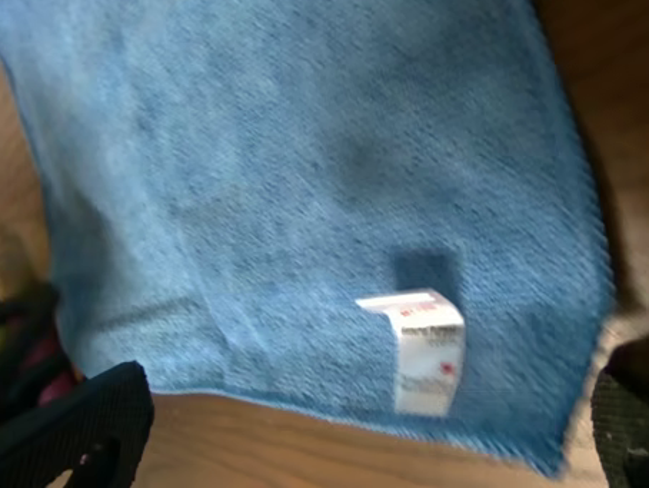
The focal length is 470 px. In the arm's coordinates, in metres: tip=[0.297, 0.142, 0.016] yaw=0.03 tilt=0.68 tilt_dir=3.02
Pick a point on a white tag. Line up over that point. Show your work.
White tag: pixel (426, 321)
Where the gripper would land: (432, 344)
Offset right in the image ≈ -0.003 m
Offset up in the image ≈ 0.005 m
Image right, in the arm's axes = (cos(yaw), sin(yaw)) = (cos(0.03), sin(0.03)) = (1.000, 0.030)
Image up, in the arm's axes = (-sin(yaw), cos(yaw)) = (-0.030, 1.000)
Move = offset right × image right + offset up × image up = -0.003 × (1.000, 0.030) + 0.005 × (-0.030, 1.000) = (-0.003, 0.005) m
New position = tip + move = (0.297, 0.142) + (-0.003, 0.005) = (0.294, 0.147) m
Distance to move = √((-0.003)² + 0.005²) = 0.006 m
Lined up to begin with (within 0.02 m)? 0.006 < 0.02, so yes
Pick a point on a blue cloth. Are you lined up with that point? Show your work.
Blue cloth: pixel (300, 129)
Where the gripper would land: (432, 344)
Offset right in the image ≈ -0.048 m
Offset up in the image ≈ 0.048 m
Image right, in the arm's axes = (cos(yaw), sin(yaw)) = (cos(0.03), sin(0.03)) = (1.000, 0.030)
Image up, in the arm's axes = (-sin(yaw), cos(yaw)) = (-0.030, 1.000)
Move = offset right × image right + offset up × image up = -0.048 × (1.000, 0.030) + 0.048 × (-0.030, 1.000) = (-0.049, 0.047) m
New position = tip + move = (0.297, 0.142) + (-0.049, 0.047) = (0.248, 0.189) m
Distance to move = √((-0.049)² + 0.047²) = 0.068 m
Lined up (within 0.02 m)? 0.068 ≥ 0.02, so no
